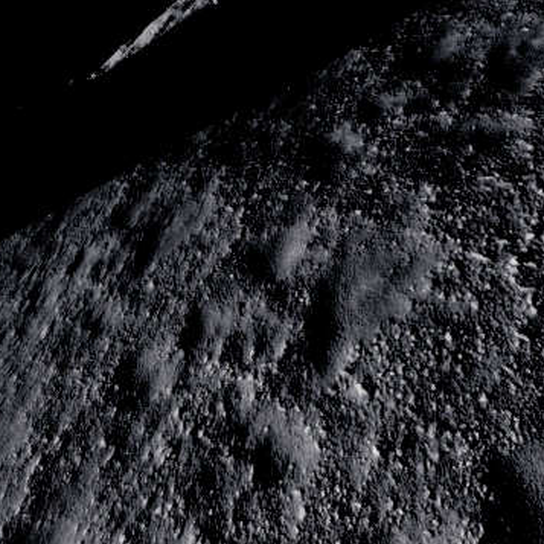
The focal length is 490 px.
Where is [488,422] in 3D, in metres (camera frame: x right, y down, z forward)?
(1.53, 1.05, 3.30)

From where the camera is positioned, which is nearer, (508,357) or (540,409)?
(540,409)

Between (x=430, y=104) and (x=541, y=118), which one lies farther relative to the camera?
(x=430, y=104)

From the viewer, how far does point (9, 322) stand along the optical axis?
30.7 feet

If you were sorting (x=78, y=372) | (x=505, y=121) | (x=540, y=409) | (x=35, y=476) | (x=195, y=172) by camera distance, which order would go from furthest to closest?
(x=195, y=172)
(x=78, y=372)
(x=35, y=476)
(x=505, y=121)
(x=540, y=409)

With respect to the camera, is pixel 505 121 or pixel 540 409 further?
pixel 505 121

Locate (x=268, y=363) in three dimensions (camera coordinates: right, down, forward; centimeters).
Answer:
(-1, 92, 500)

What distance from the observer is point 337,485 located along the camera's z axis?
12.1 feet

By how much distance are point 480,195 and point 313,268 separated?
6.45 feet

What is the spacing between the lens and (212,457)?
15.3 ft

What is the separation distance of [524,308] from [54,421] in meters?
5.81

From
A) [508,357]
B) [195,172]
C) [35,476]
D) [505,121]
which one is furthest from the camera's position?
[195,172]

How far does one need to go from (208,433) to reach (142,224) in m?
4.84

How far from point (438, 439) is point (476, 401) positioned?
39 cm

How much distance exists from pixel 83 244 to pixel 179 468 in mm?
6071

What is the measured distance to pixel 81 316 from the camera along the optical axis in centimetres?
797

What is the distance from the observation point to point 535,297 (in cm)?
369

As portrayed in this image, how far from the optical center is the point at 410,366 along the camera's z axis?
3.96 metres

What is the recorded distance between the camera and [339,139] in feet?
23.6

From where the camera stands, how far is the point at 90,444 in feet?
19.3

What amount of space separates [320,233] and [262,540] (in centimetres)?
335

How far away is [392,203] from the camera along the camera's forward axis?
548 centimetres

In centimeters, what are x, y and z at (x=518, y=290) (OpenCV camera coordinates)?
(204, 15, 382)
